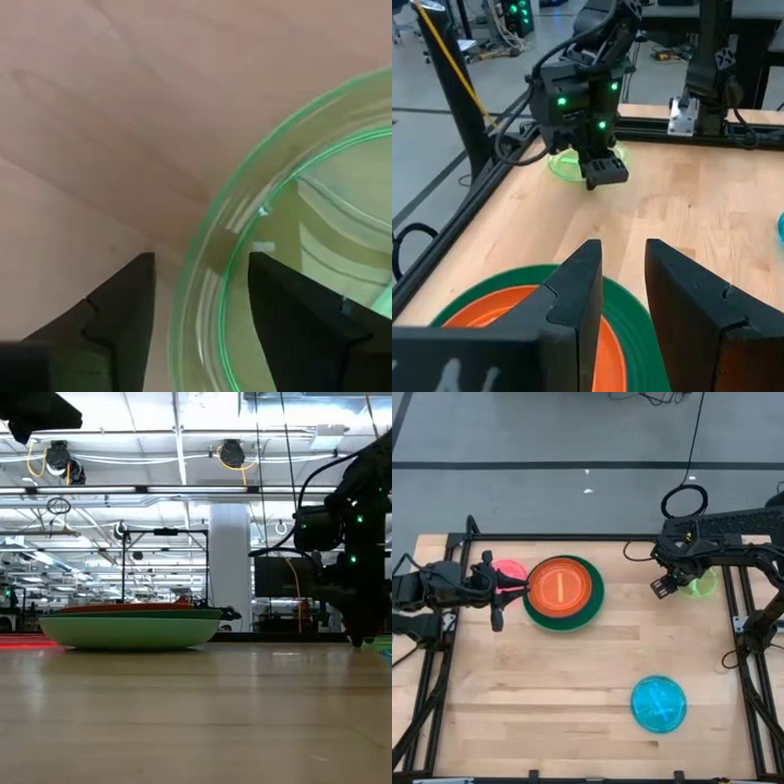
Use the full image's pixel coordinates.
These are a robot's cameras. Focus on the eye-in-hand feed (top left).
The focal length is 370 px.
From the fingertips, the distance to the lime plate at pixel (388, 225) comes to 2.5 inches.
